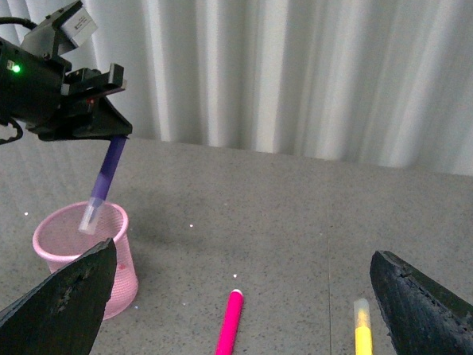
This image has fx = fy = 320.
> If this photo were placed immediately to the right of another photo, would the purple pen at column 104, row 179 be closer to the join than to this photo's outer edge?
yes
> If this photo were mirrored horizontally, on which side of the pink cup would the gripper appear, right or left?
left
> In the horizontal range covered by the pink pen at column 231, row 318 and the purple pen at column 104, row 179, is the pink pen at column 231, row 318 at the right or left end?
right
> Sorting the image centre and the pink cup by x descending, which comes first, the centre or the object?
the centre
